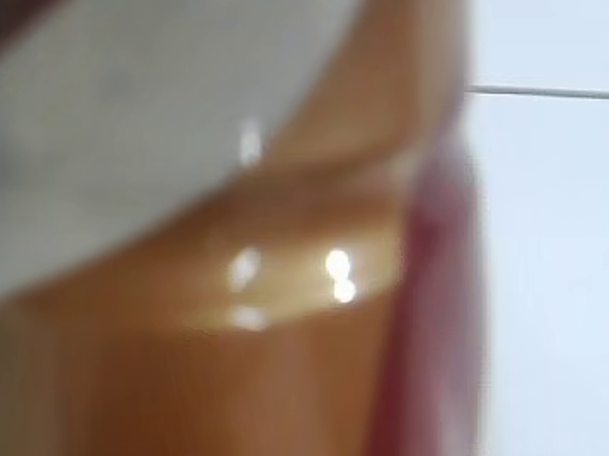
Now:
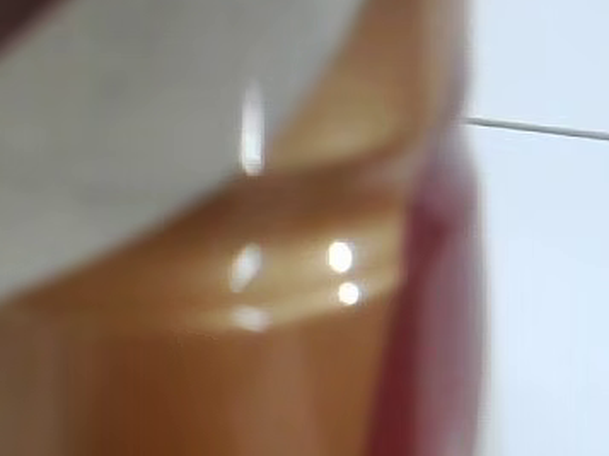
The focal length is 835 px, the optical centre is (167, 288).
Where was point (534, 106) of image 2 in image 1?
[572, 73]
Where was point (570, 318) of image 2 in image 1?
out of view
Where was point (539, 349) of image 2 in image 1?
[590, 321]
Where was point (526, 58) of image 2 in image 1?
[560, 24]
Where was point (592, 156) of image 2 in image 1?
out of view
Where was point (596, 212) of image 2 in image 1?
out of view
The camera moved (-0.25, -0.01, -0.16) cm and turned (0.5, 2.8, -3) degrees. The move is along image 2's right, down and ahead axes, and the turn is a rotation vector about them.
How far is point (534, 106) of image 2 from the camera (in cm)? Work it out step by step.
Same point in image 1: (572, 73)
Lens distortion: small
With the camera's turn undone = (572, 73) rotated by (-0.5, -2.8, 3) degrees = (532, 105)
Shift in x = 532 - 534 = -2 px, too small to triangulate
Depth by eye ≈ 48.5 cm
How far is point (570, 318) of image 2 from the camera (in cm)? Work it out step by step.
Same point in image 1: out of view, so can't triangulate
Depth by eye ≈ 48.2 cm
